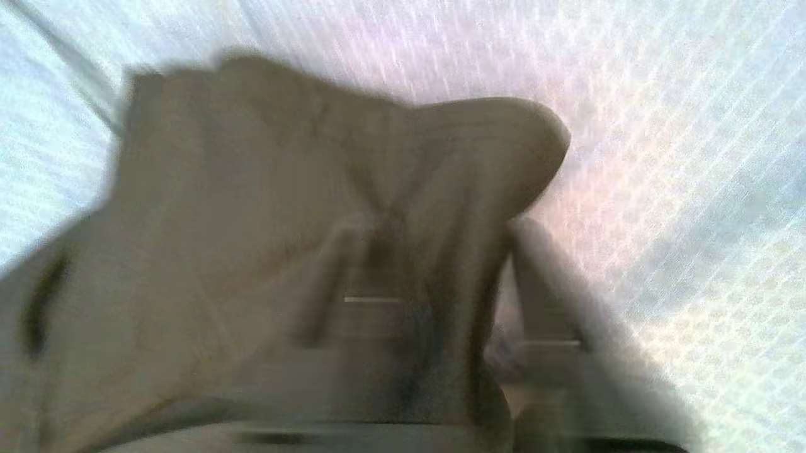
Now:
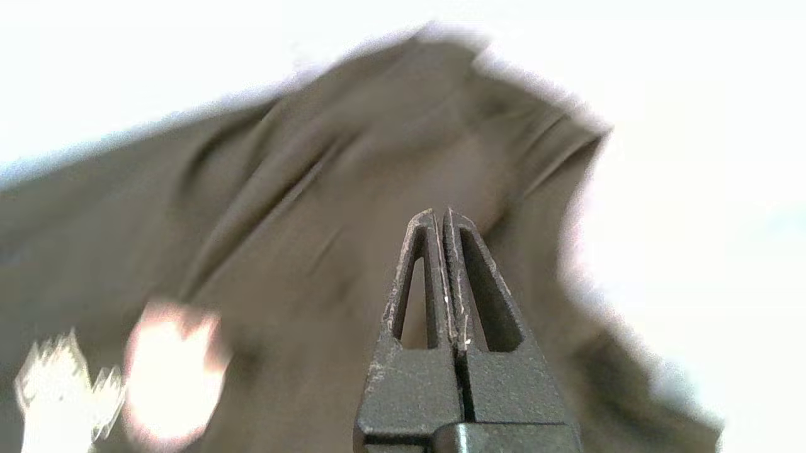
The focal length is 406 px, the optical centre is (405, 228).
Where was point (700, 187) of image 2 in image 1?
[624, 182]
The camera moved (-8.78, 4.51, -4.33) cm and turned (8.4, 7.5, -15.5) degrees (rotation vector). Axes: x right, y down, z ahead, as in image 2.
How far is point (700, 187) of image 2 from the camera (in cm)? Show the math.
In image 1: (624, 182)
Lens distortion: small
Without the rotation = (624, 182) rotated by (-8.4, -7.5, 15.5) degrees = (557, 292)
Disparity in x = 557 - 700 = -143 px
Pixels from centre = 557 - 405 = 152 px
Depth = (focal length * move right - pixels from centre * move ahead) / disparity = (406 * (-8.78) - 152 * (-4.33)) / (-143) = (-3564.68 - (-658.16)) / (-143) = -2906.52 / (-143) = 20.3 cm
